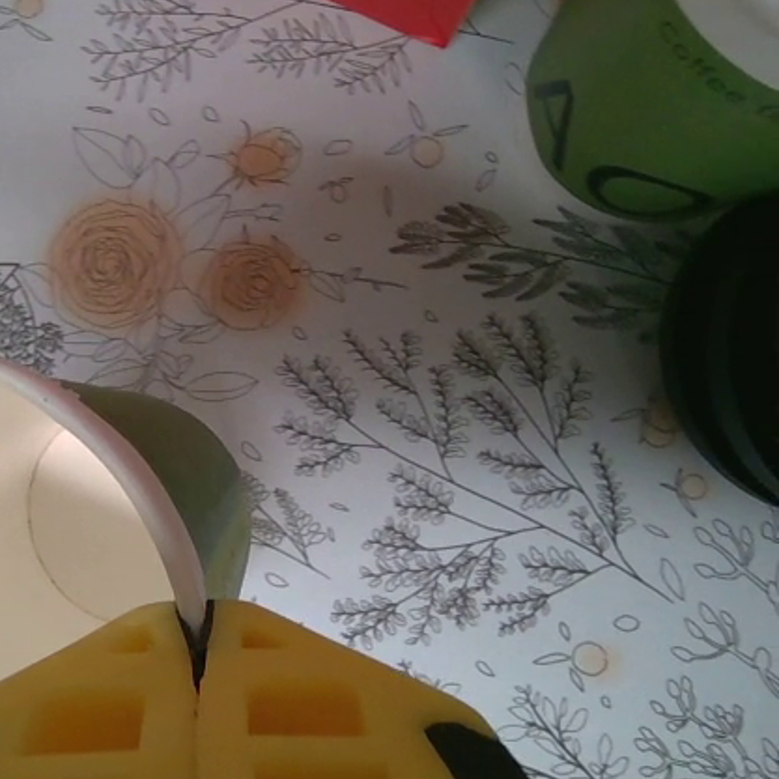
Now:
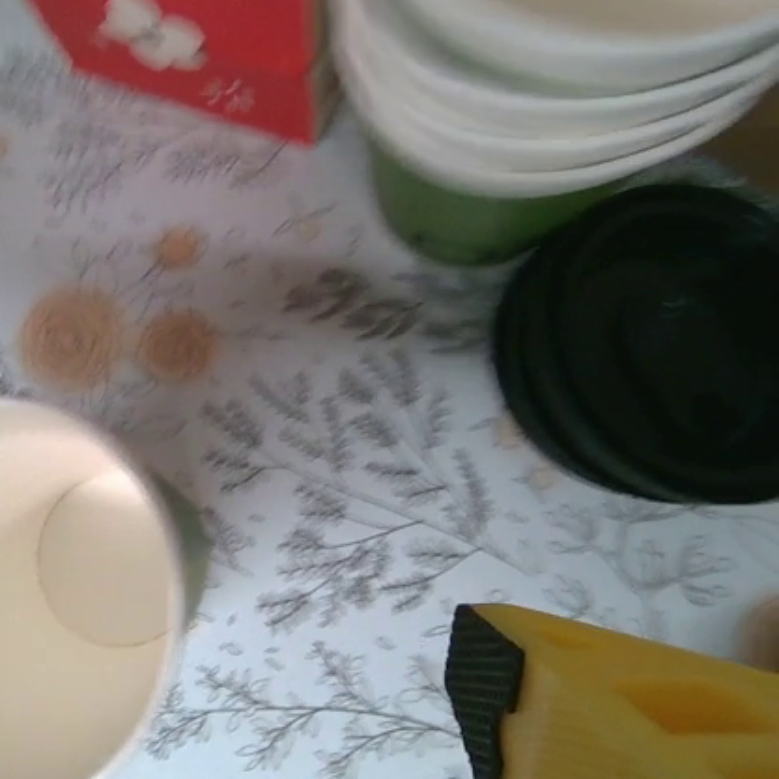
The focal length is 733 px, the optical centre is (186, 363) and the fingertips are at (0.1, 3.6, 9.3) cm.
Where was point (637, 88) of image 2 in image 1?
out of view
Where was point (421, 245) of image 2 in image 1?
[596, 183]
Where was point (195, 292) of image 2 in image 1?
[281, 216]
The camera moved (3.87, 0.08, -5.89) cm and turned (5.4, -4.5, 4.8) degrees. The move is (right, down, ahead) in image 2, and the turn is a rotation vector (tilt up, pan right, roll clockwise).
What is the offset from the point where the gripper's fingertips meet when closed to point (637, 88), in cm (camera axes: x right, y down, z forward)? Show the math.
Same point in image 1: out of view, so can't triangulate
Estimated depth ≈ 13.9 cm
Right of the camera ≈ 8.7 cm
Down from the camera ≈ -5.3 cm
From the fingertips = (right, down, depth) - fingertips = (8.7, -5.3, 13.9) - (0.1, 3.6, 9.3) = (8.6, -8.9, 4.6) cm
Would the fingertips close on that exact spot? no
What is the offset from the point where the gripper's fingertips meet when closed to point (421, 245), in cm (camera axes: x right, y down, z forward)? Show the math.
Same point in image 1: (596, 183)
Lens distortion: small
With the camera's turn undone = (596, 183) rotated by (-5.4, 4.5, -4.8) degrees = (651, 211)
Parallax in x = 651 - 421 = 230 px
Pixels from centre = 651 - 186 = 465 px
Depth = (focal length * move right - pixels from centre * move ahead) / parallax = (733 * 3.87 - 465 * (-5.89)) / 230 = (2836.71 - (-2738.85)) / 230 = 5575.56 / 230 = 24.2 cm
Right of the camera = (x - centre x) * depth / focal length = (421 - 186) * 24.2 / 733 = 7.8 cm
Down from the camera = (y - centre y) * depth / focal length = (245 - 363) * 24.2 / 733 = -3.9 cm
From the fingertips = (right, down, depth) - fingertips = (7.8, -3.9, 24.2) - (0.1, 3.6, 9.3) = (7.7, -7.5, 14.9) cm
Would the fingertips close on that exact spot? no
